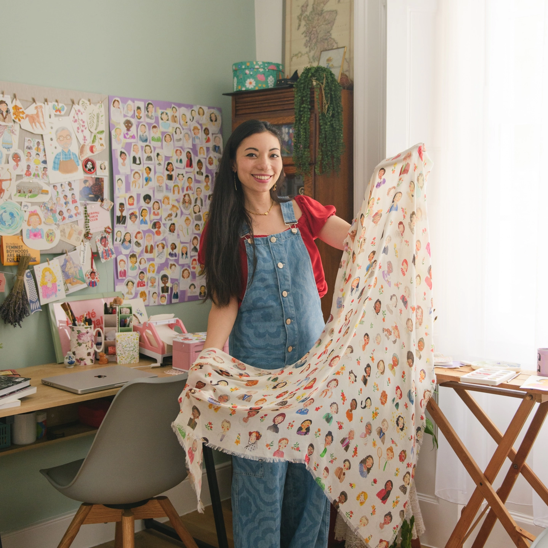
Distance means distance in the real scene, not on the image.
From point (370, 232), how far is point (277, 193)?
1.45 ft

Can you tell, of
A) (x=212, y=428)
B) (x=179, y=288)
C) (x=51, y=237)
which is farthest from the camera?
(x=179, y=288)

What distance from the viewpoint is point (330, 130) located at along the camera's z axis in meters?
2.84

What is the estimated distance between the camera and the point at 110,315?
270 centimetres

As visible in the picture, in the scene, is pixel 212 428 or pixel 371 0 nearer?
pixel 212 428

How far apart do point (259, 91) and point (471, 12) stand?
1122mm

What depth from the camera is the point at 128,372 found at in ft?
7.88

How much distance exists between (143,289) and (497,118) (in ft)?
6.02

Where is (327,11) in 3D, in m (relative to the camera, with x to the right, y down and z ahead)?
(0.29, -1.43, 3.22)

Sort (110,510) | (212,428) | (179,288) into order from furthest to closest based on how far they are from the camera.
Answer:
(179,288) → (110,510) → (212,428)

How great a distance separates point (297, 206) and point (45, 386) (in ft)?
3.82

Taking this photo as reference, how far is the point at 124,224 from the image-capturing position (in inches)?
115

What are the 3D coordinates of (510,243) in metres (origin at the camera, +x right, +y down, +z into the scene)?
(0.96, -0.12, 2.39)

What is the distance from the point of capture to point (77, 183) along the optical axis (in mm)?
2719

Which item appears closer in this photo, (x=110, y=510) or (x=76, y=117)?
(x=110, y=510)

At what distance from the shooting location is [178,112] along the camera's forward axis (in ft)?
10.3

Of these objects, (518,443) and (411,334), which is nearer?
(411,334)

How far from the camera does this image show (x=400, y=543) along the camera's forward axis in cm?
248

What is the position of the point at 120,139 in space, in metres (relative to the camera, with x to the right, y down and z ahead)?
(-0.75, -0.66, 2.89)

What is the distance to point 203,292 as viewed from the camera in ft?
10.9

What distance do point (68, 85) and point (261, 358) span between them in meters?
1.63

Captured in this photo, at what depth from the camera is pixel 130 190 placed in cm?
294

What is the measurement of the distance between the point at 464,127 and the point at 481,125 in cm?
7
